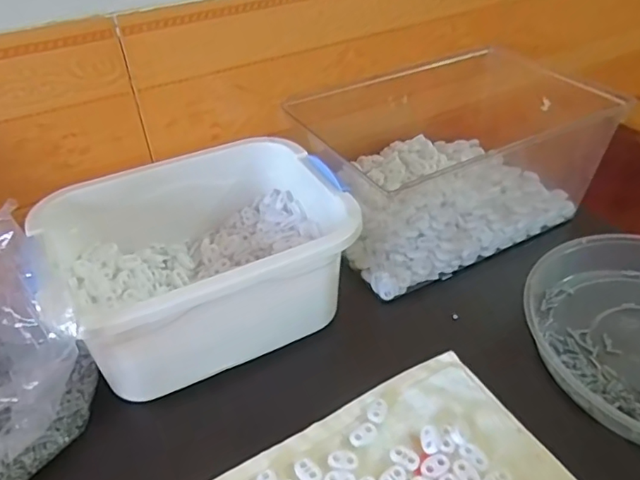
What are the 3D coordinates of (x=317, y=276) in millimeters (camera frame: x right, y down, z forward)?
(-2, 30, 445)

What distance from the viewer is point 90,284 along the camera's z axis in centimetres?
46.9

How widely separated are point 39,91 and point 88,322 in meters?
0.216

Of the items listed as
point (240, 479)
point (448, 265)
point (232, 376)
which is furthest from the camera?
point (448, 265)

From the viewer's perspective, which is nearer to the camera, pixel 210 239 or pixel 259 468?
pixel 259 468

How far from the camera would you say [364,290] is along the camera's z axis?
1.773ft

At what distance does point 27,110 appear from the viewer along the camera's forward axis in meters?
0.447

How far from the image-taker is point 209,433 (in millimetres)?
478

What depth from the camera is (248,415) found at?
0.491 m

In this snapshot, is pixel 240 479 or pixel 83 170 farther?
pixel 83 170

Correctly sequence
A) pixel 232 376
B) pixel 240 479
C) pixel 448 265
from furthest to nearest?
pixel 448 265
pixel 232 376
pixel 240 479

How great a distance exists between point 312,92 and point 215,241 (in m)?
0.189

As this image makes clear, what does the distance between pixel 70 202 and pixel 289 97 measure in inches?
9.36

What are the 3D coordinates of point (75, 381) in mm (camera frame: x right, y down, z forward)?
(-195, 113, 427)

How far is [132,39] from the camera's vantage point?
45.8cm

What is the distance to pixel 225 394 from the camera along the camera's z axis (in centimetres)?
48.3

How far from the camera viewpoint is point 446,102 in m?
0.710

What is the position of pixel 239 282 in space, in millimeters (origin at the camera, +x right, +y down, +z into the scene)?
(-61, 32, 402)

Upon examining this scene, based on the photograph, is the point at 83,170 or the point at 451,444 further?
the point at 83,170

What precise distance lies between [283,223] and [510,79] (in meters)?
0.378

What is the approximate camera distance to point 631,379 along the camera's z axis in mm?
446

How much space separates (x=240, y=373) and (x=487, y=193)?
348 mm

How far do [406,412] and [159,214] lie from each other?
302mm
